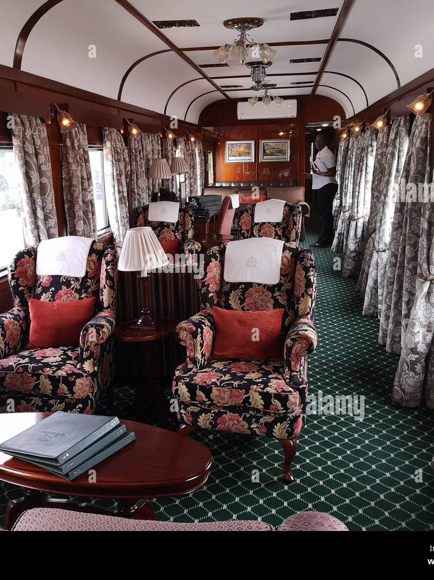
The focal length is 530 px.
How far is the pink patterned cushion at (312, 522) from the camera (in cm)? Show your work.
Edges: (276, 529), (348, 529)
Physical size ≈ 15.3 cm
Size in pixels = 348 − 276 = 72 px
Depth = focal length × physical size ÷ size in pixels = 530 × 15.3 ÷ 72 = 112.6 cm
